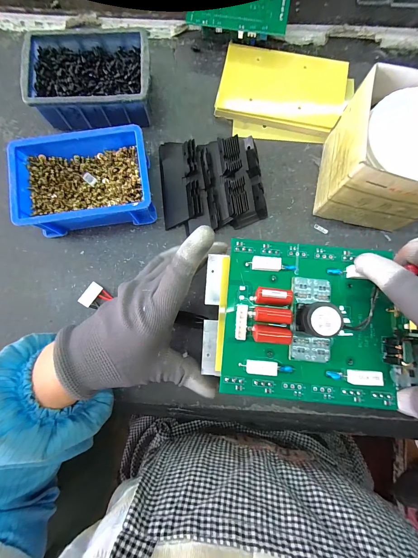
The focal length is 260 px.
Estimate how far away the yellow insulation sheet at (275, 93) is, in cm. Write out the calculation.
Opposite edges: (218, 86), (345, 106)
True span ≈ 17.3 cm
Span in the image = sqrt((345 - 218)^2 + (106 - 86)^2) = 129 px
Distance = focal length * true span / span in the image = 260 * 17.3 / 129 = 34.9 cm
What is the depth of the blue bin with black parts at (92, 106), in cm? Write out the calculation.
Opposite edges: (19, 80), (150, 80)
True span ≈ 16.3 cm
Span in the image = 150 - 19 = 131 px
Distance = focal length * true span / span in the image = 260 * 16.3 / 131 = 32.4 cm
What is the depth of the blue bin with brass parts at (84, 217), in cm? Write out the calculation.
Opposite edges: (8, 191), (147, 174)
True span ≈ 16.8 cm
Span in the image = sqrt((147 - 8)^2 + (191 - 174)^2) = 140 px
Distance = focal length * true span / span in the image = 260 * 16.8 / 140 = 31.2 cm
